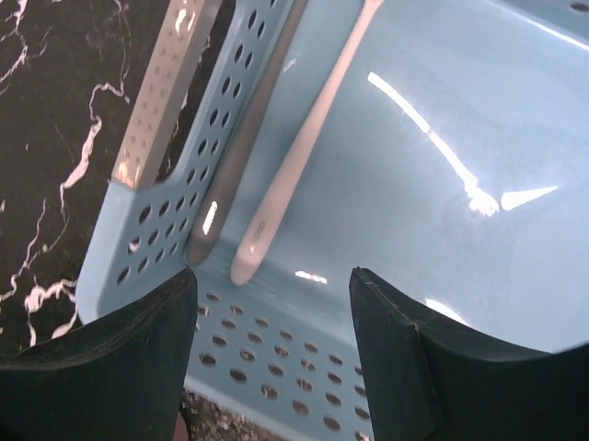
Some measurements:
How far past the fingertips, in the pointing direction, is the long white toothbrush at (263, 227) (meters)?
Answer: The long white toothbrush at (263, 227): 0.059 meters.
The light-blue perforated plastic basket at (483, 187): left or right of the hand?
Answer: Right, no doubt.
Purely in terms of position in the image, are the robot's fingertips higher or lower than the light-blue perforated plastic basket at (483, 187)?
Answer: The robot's fingertips are lower in the image.
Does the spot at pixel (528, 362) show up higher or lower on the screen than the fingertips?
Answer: In the picture, the spot at pixel (528, 362) appears lower than the fingertips.
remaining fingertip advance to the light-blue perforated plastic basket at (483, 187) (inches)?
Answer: 2.4 inches.
